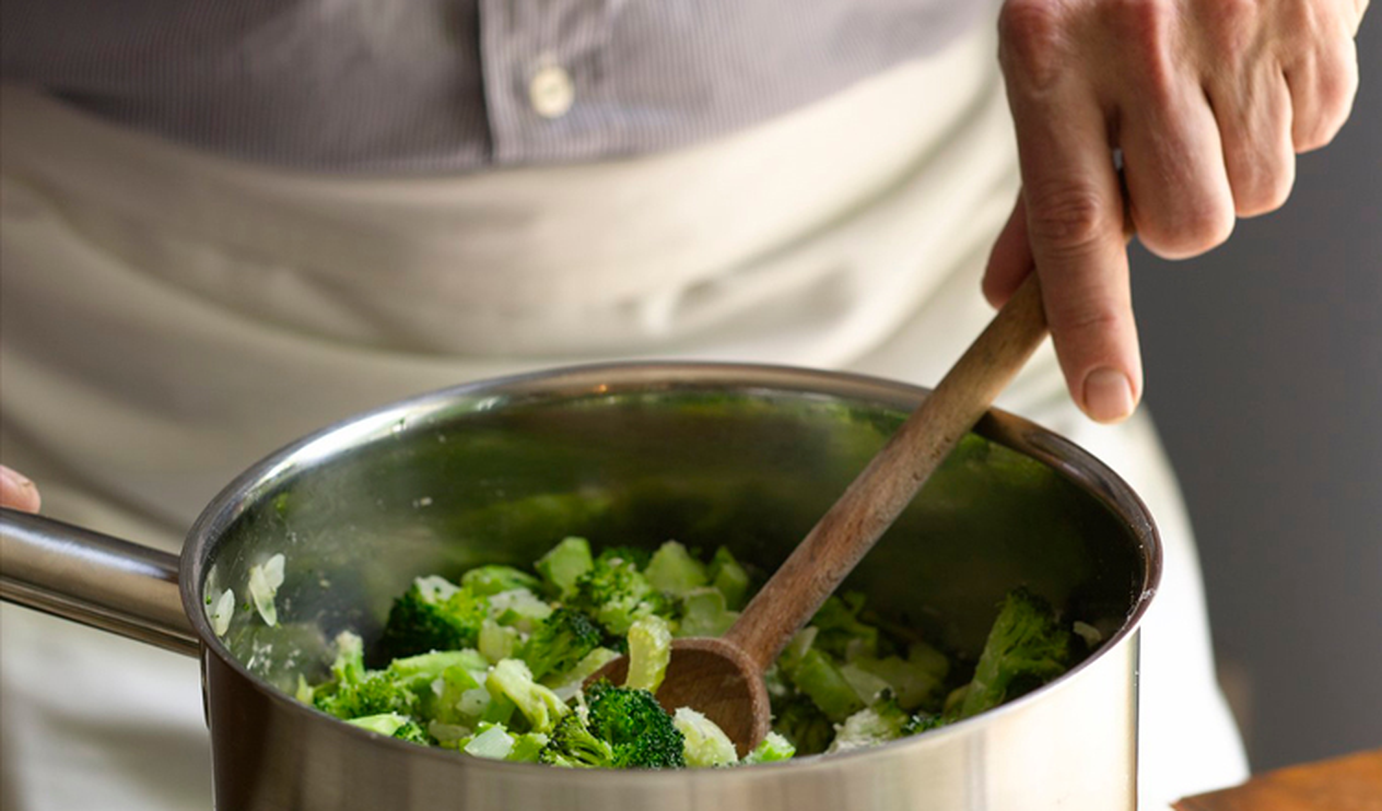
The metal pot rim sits 48.7 cm from the camera.
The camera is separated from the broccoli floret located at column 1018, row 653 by 45.3 cm.
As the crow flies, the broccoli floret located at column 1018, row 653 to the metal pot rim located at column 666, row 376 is 9.9 cm.
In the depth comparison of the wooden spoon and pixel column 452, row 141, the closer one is the wooden spoon.
